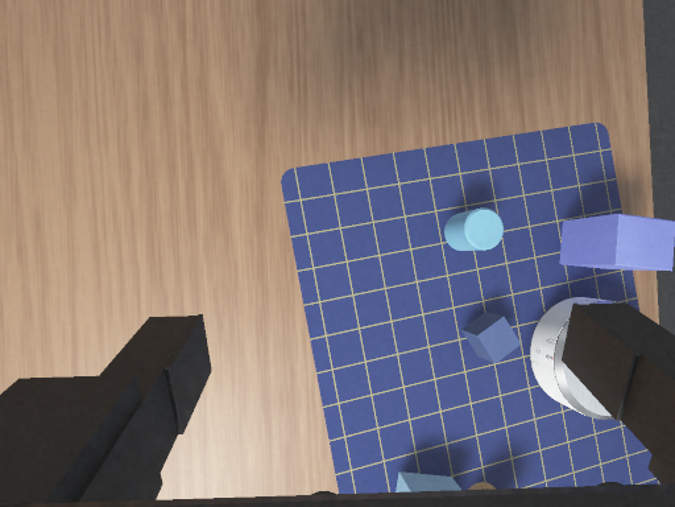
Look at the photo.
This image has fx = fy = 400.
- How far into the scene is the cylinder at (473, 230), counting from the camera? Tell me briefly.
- Relative to the camera, the cylinder at (473, 230) sits at a depth of 10.5 in.
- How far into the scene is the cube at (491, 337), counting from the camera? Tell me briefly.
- Relative to the camera, the cube at (491, 337) sits at a depth of 10.9 in.
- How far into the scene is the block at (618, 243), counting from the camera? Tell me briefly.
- Relative to the camera, the block at (618, 243) sits at a depth of 10.3 in.
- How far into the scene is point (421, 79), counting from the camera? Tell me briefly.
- Relative to the camera, point (421, 79) sits at a depth of 11.8 in.
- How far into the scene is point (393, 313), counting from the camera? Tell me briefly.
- Relative to the camera, point (393, 313) sits at a depth of 11.5 in.
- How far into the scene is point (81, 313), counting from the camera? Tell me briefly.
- Relative to the camera, point (81, 313) sits at a depth of 10.2 in.
